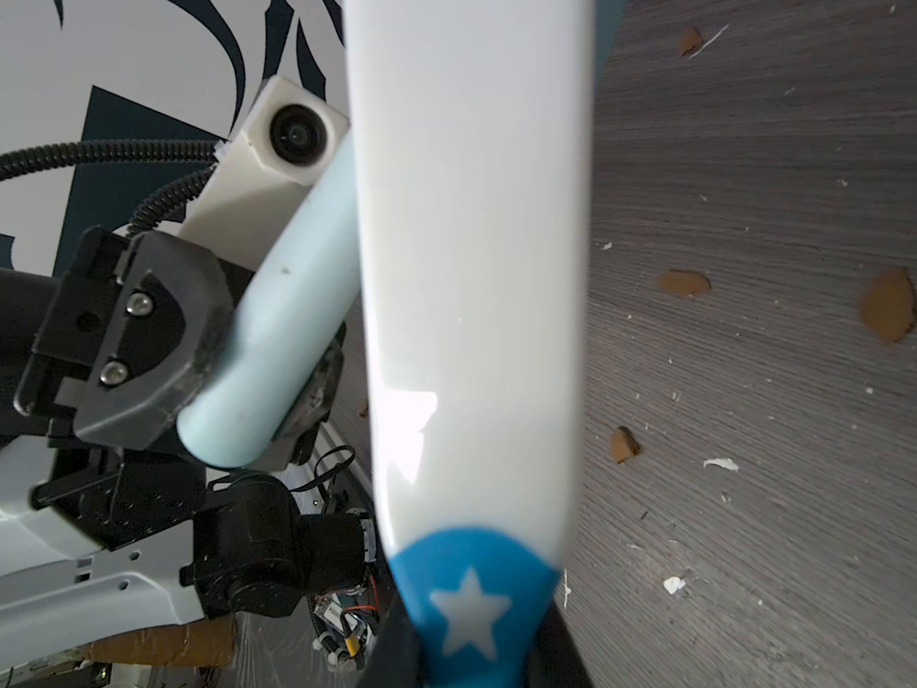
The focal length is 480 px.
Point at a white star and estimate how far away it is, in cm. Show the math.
Pixel: (473, 610)
Endpoints: (465, 644), (472, 568)
Size in the image = sqrt((472 - 465)^2 + (644 - 568)^2) = 76 px
Real size ≈ 1.0 cm
Distance from the camera = focal length * real size / size in the image = 480 * 1.0 / 76 = 6.3 cm
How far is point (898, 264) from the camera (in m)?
0.19
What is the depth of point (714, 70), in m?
0.26
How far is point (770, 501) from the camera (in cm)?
20.8
